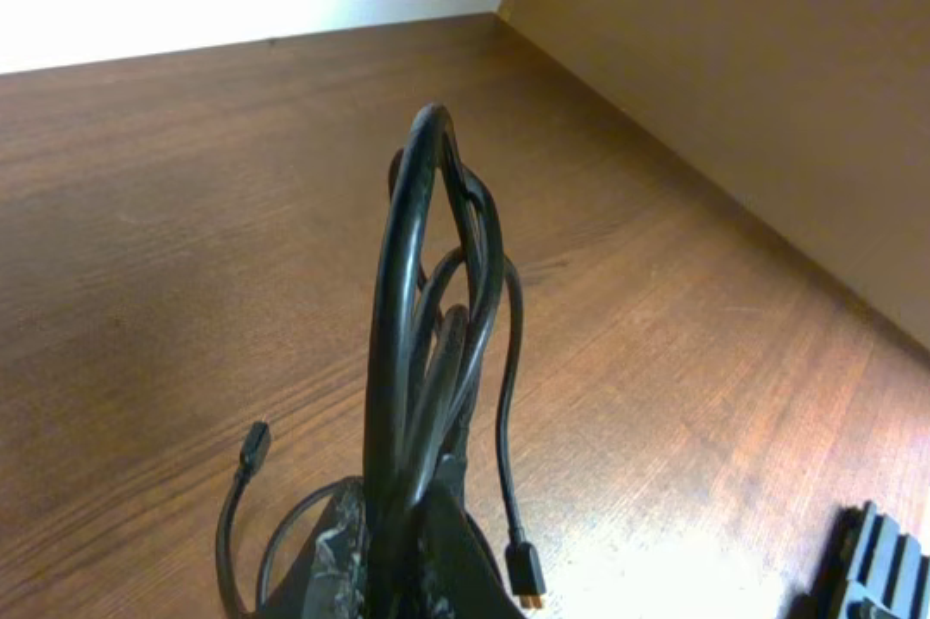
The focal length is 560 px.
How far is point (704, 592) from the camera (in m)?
0.390
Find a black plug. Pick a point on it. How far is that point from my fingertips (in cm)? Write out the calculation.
Where the fingertips would meet: at (399, 509), depth ≈ 9.5 cm
Black plug: at (256, 445), depth ≈ 35.5 cm
Ahead = object depth − fingertip depth = 35.5 − 9.5 = 26.0 cm
Right of the fingertips ≈ -9.3 cm
Down from the fingertips ≈ 5.1 cm
Distance = √(ahead² + right² + down²) = √(26.0² + (-9.3)² + 5.1²) = 28.1 cm
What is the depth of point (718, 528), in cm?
42.7
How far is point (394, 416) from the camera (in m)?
0.095
